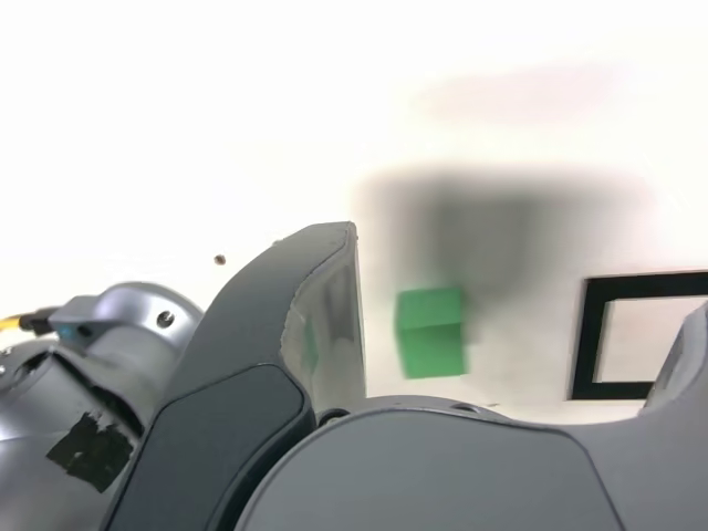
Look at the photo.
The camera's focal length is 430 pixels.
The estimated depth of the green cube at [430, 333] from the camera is 248 millimetres.
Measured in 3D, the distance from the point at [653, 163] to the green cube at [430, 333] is 147 millimetres.
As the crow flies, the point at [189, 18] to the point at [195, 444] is 226 millimetres.
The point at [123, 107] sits 248 millimetres from the camera.
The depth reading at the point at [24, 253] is 315 millimetres.
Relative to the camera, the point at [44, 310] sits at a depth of 336 millimetres.
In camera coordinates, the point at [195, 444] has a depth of 64 millimetres.
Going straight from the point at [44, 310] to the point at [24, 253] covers 48 millimetres.
